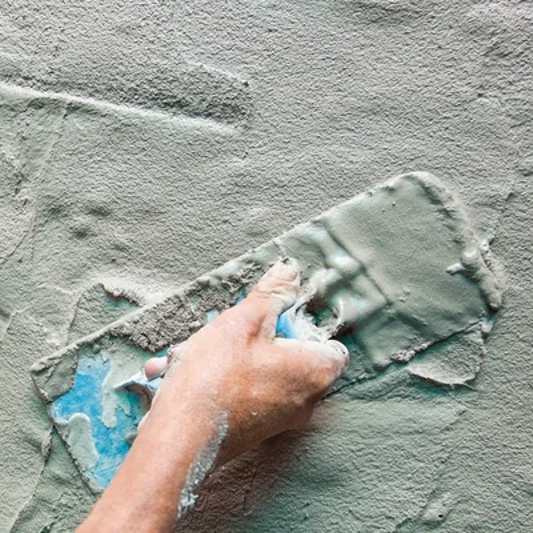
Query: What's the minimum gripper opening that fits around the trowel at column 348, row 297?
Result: Approximately 4.2 in.
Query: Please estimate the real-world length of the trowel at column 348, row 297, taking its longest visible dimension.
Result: Approximately 12.2 in.
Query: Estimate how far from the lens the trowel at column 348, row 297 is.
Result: Approximately 27.2 in.
